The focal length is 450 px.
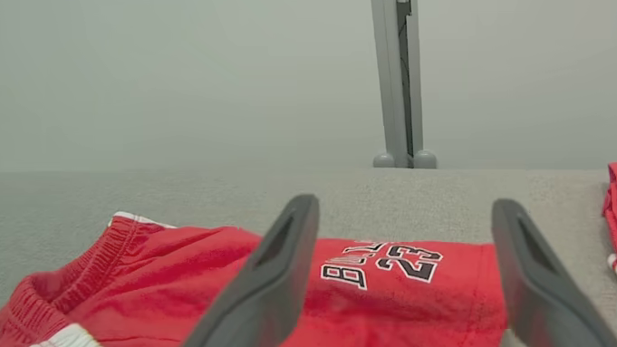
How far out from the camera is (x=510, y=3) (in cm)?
56.8

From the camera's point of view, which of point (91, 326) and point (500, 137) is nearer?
point (91, 326)

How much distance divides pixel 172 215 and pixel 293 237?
34.7 centimetres

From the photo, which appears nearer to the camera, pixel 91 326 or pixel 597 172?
pixel 91 326

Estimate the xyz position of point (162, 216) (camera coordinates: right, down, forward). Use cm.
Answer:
(-12.4, 3.8, 42.1)

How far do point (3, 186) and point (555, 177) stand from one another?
0.61 metres

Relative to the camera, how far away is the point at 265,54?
0.73 m

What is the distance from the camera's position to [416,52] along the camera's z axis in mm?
649

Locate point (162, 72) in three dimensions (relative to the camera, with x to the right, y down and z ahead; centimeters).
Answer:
(-23.7, -16.9, 81.2)

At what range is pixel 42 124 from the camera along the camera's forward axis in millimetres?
973

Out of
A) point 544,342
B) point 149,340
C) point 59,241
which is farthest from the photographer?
point 59,241

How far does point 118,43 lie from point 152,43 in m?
0.07

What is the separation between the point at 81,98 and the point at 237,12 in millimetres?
371

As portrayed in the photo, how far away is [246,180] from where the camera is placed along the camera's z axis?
0.47 m

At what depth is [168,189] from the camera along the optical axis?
479mm

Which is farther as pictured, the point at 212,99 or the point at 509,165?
the point at 212,99

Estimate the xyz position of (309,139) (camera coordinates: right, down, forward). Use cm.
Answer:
(0.3, -5.8, 77.0)

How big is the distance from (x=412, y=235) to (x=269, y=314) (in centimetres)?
25.7

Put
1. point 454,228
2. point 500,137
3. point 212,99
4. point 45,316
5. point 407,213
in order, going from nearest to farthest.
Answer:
1. point 45,316
2. point 454,228
3. point 407,213
4. point 500,137
5. point 212,99

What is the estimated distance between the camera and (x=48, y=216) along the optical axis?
46.3 centimetres

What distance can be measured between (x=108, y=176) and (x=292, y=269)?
19.95 inches

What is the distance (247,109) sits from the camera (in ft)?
2.58

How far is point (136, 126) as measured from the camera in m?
0.89
